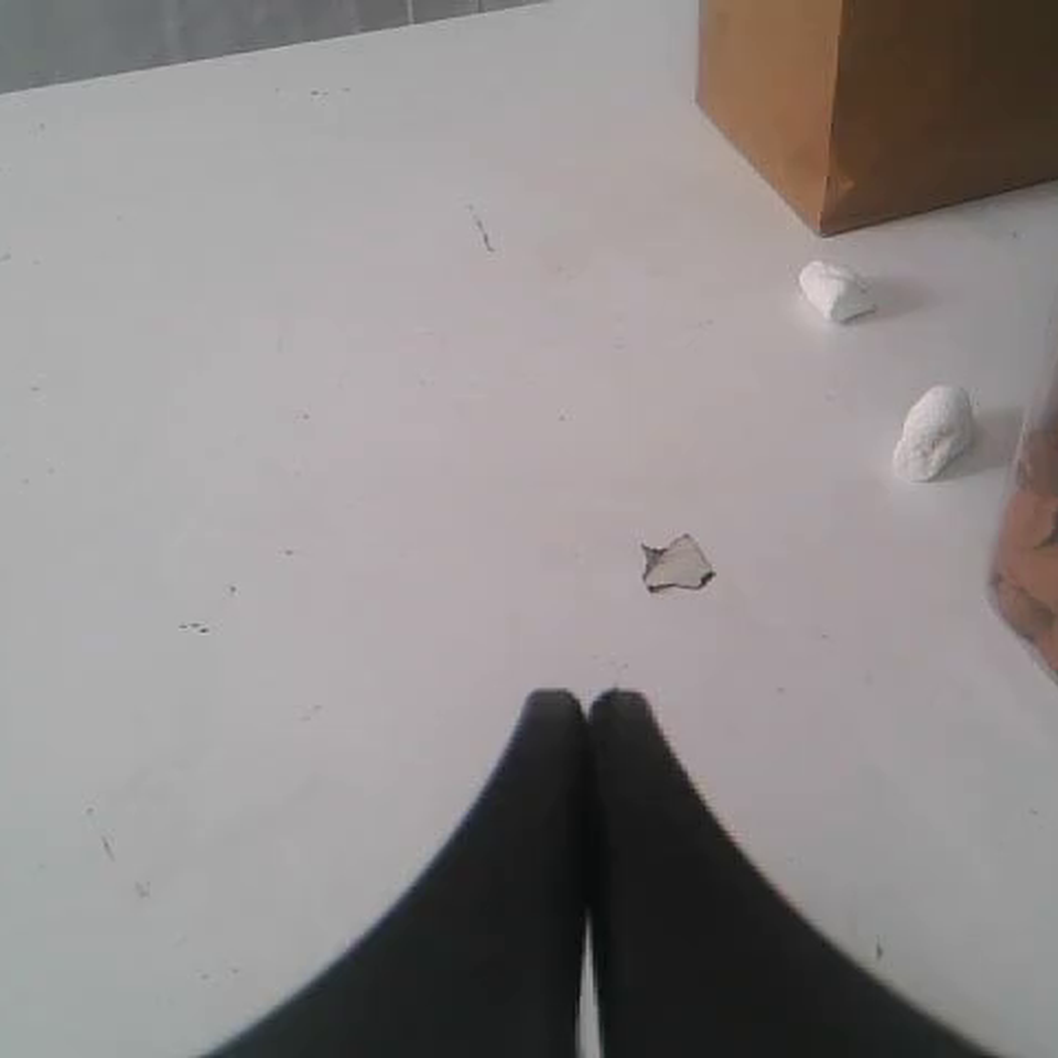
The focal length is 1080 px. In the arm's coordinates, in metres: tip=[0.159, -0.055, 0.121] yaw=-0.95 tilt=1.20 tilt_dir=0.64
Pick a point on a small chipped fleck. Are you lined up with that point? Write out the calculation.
Small chipped fleck: at (679, 565)
Where the gripper would land if lowered straight down: below the image
Error right in the image ~ 0.025 m
Error up in the image ~ 0.153 m
Image right, in the arm's axes = (cos(yaw), sin(yaw)) = (cos(-0.95), sin(-0.95)) = (0.582, -0.813)
Image up, in the arm's axes = (-sin(yaw), cos(yaw)) = (0.813, 0.582)
Move = error right * image right + error up * image up = 0.025 * (0.582, -0.813) + 0.153 * (0.813, 0.582) = (0.139, 0.069) m
New position = tip + move = (0.159, -0.055) + (0.139, 0.069) = (0.298, 0.014) m
Distance to move = sqrt(0.139**2 + 0.069**2) = 0.155 m
Lined up (within 0.02 m)? 0.155 >= 0.02, so no
